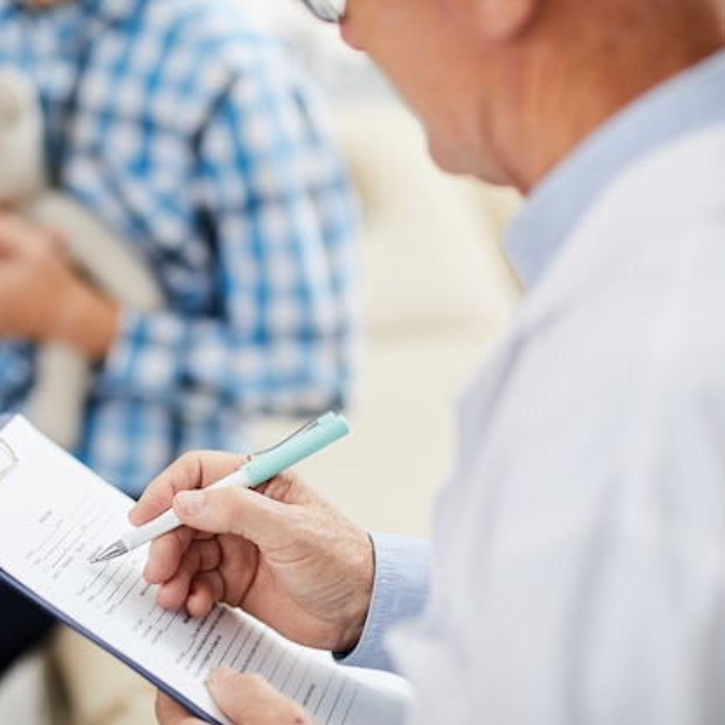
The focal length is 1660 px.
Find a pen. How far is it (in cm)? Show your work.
Position in the image: (242, 477)
Endpoints: (91, 562), (345, 419)
Size in the image = sqrt((345 - 91)^2 + (562 - 419)^2) = 291 px
Actual size ≈ 14.6 cm
Depth = focal length * actual size / size in the image = 1660 * 14.6 / 291 = 83.3 cm
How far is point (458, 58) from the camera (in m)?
0.73
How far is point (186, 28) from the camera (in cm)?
109.8
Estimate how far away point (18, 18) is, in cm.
116.9
